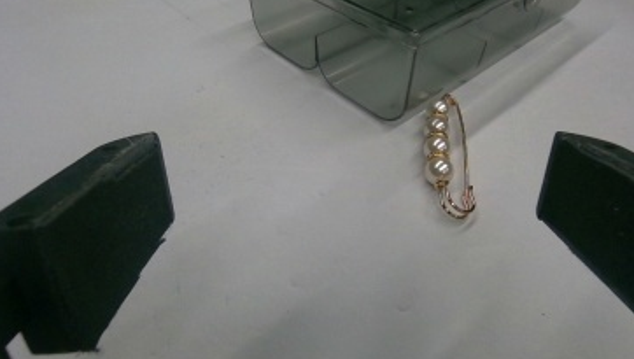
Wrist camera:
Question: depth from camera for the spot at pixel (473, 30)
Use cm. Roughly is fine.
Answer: I'd estimate 17 cm.

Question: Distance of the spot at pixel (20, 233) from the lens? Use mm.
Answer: Roughly 53 mm.

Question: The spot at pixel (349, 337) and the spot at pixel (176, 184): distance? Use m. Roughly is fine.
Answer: Close to 0.09 m.

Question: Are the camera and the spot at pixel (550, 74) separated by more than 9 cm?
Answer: yes

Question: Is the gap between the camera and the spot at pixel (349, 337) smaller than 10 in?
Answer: yes

